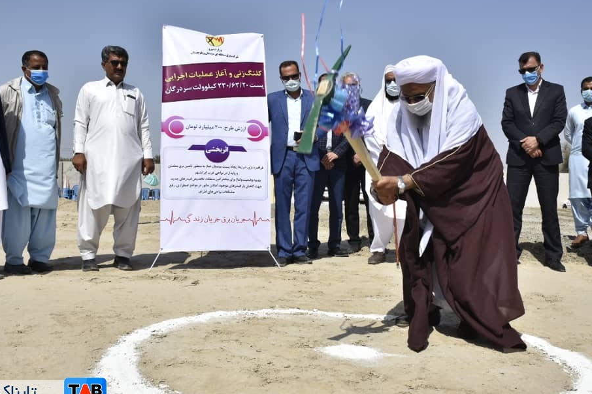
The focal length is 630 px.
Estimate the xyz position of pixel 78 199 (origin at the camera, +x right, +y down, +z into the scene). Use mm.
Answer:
(-2295, 30, 6737)

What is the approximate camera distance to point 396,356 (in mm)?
3838

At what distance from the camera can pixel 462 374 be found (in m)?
3.54

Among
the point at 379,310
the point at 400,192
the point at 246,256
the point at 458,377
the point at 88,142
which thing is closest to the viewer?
the point at 458,377

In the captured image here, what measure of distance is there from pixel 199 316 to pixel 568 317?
2.98 metres

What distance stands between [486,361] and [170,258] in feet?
16.3

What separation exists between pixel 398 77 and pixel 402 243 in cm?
118

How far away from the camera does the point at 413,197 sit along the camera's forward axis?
4346mm

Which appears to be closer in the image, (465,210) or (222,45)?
(465,210)

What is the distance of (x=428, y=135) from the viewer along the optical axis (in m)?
4.42

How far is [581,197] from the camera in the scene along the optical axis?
901cm

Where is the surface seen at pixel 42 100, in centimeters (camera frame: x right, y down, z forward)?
(-267, -102, 670)

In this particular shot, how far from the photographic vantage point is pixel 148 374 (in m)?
3.45

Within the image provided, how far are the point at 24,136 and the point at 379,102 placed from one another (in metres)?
4.07

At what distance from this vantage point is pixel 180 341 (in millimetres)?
4105

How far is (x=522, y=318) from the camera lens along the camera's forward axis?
16.4ft

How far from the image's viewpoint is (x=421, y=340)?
401 cm

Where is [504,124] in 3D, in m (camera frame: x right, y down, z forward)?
(2.49, -0.87, 7.40)

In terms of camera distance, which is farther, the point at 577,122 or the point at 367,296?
the point at 577,122

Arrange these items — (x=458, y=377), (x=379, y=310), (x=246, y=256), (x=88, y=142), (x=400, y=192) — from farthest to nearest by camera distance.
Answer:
1. (x=246, y=256)
2. (x=88, y=142)
3. (x=379, y=310)
4. (x=400, y=192)
5. (x=458, y=377)

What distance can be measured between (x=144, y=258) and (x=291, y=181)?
2.16m

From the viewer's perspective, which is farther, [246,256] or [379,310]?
[246,256]

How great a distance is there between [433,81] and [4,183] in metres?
4.34
